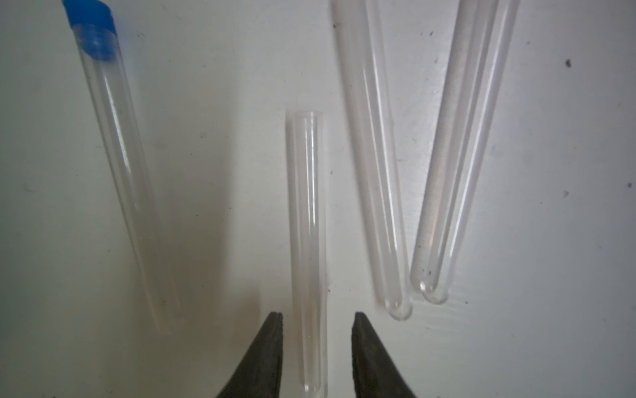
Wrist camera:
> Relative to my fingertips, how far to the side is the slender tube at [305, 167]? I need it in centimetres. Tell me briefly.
0.6 cm to the left, approximately.
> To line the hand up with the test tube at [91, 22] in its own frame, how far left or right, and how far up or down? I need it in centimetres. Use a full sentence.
Move the gripper 10.2 cm to the left and 10.9 cm up.
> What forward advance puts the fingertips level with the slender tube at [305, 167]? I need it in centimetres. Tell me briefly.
The slender tube at [305, 167] is 4.6 cm ahead.
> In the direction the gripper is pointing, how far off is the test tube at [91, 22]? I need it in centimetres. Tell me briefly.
Still 6.1 cm.
